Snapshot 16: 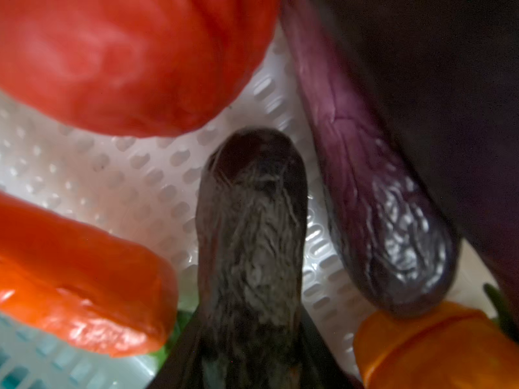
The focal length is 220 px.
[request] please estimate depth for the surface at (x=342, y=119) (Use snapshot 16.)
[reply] 62 mm
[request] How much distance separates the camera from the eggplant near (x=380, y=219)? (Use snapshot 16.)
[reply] 66 mm
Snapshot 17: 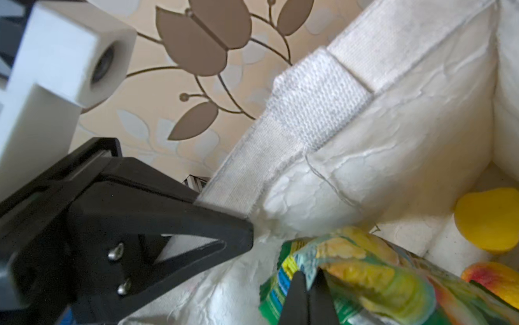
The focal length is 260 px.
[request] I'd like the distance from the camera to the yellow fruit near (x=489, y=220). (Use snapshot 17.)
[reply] 226 mm
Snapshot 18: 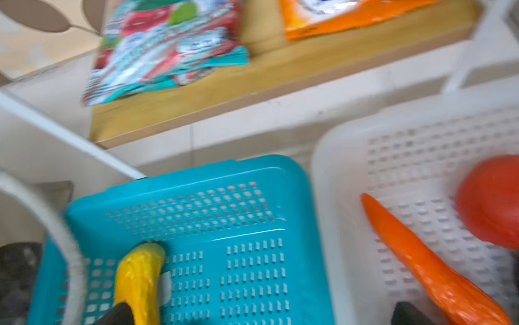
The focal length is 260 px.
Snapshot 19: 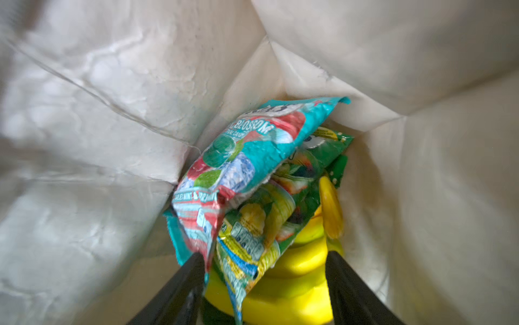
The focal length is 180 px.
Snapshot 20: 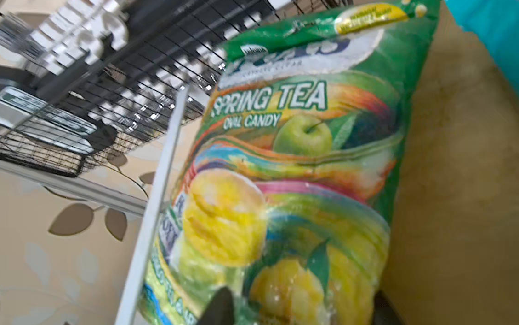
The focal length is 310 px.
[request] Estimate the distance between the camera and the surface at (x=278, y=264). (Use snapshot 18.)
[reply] 286 mm
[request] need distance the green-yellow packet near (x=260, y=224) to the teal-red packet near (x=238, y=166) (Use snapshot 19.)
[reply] 55 mm
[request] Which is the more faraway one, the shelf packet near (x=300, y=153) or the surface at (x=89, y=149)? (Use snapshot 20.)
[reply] the surface at (x=89, y=149)
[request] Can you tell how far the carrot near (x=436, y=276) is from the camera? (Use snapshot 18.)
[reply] 218 mm
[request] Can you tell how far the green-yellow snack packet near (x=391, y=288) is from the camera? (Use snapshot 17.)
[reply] 88 mm
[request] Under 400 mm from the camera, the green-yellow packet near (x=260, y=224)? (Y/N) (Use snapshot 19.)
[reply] Y
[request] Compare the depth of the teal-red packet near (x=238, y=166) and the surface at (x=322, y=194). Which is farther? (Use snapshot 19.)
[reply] the surface at (x=322, y=194)
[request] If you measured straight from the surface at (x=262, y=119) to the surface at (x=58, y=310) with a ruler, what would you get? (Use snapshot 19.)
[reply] 175 mm
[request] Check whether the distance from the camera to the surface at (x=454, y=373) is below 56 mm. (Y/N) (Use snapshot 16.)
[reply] N
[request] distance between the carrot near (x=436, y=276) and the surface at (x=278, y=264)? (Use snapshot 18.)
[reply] 145 mm
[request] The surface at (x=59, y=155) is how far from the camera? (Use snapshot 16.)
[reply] 94 mm
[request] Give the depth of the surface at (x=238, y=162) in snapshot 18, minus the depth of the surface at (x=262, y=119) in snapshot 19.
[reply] 94 mm
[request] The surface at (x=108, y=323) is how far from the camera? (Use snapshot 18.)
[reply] 81 mm
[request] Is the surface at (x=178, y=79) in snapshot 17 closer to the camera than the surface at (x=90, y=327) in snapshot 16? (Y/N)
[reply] N
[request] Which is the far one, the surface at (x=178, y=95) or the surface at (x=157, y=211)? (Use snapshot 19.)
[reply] the surface at (x=157, y=211)
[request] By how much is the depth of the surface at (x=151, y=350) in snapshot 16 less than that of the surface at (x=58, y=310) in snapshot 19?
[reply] 35 mm
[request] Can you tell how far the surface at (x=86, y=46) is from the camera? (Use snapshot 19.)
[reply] 82 mm
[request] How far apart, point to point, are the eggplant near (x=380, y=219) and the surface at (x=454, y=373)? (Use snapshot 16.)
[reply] 55 mm
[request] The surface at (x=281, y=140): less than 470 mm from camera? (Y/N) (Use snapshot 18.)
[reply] Y
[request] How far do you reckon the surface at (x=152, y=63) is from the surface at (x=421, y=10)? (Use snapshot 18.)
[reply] 178 mm
